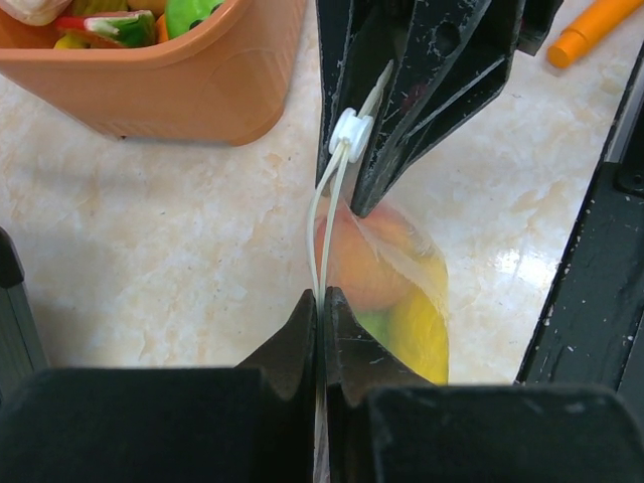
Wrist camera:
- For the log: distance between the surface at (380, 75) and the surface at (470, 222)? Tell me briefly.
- Approximately 25.2 cm.
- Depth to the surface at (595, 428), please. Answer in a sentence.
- It's roughly 3.1 cm from the lens.
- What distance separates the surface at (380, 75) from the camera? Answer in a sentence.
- It's about 16.0 cm away.
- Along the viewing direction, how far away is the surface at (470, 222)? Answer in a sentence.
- I'd estimate 38.2 cm.
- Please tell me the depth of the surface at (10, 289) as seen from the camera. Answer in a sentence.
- The depth is 29.5 cm.
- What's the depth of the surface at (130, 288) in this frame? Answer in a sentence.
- The depth is 42.9 cm.
